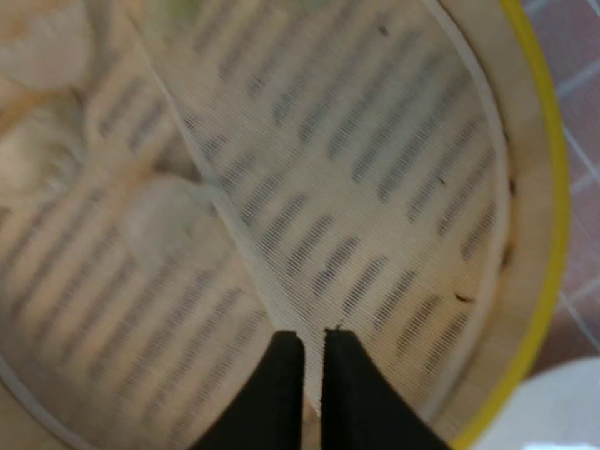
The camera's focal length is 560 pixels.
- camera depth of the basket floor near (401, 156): 234 mm
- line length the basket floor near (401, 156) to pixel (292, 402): 163 mm
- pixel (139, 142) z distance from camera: 233 mm
